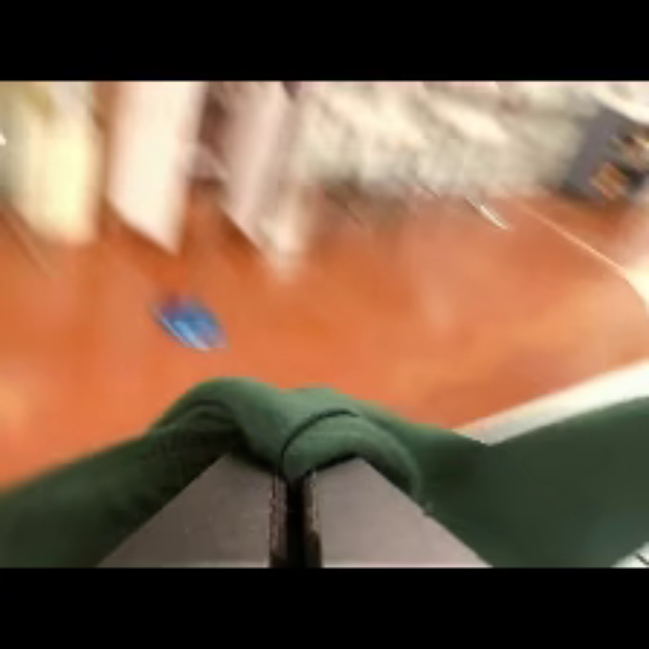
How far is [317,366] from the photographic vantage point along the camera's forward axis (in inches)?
48.95

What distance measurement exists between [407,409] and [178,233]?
0.648m

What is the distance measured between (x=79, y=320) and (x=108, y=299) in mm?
88

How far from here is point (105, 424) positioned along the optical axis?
96.5 centimetres

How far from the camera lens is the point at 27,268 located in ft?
4.066

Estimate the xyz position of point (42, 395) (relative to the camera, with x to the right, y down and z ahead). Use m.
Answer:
(-0.366, 0.084, 0.978)

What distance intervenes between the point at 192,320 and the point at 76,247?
29.5cm

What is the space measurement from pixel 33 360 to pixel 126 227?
0.509 meters

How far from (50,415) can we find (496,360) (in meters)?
0.911

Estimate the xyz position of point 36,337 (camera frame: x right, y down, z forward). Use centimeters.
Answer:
(-41.4, 0.3, 108.2)

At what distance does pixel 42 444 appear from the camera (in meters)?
0.903

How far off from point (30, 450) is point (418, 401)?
26.03 inches

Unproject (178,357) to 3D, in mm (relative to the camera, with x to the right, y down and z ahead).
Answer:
(-204, 36, 1143)

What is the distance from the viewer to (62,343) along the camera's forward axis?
1088 millimetres

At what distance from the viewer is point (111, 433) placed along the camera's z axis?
955 mm

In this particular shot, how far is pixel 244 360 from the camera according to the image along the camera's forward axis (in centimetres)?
119.1

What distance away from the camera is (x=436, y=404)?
125.7cm

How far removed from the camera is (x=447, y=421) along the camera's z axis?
122.2 cm
